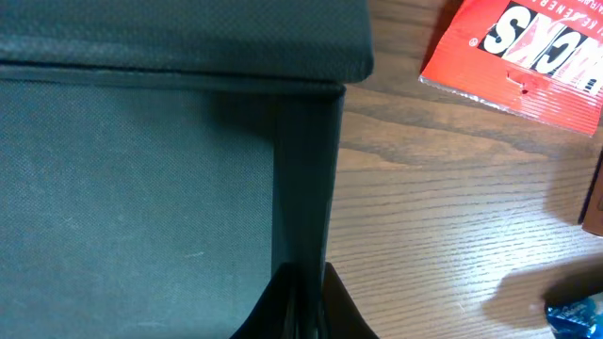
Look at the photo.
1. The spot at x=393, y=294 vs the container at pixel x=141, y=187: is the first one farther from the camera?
yes
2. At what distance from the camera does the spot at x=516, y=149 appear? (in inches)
7.0in
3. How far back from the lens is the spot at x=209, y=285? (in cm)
14.5cm
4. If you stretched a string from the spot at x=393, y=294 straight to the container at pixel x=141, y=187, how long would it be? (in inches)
5.8in
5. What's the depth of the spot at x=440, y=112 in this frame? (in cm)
15.9cm
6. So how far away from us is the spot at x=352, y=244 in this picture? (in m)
0.164m
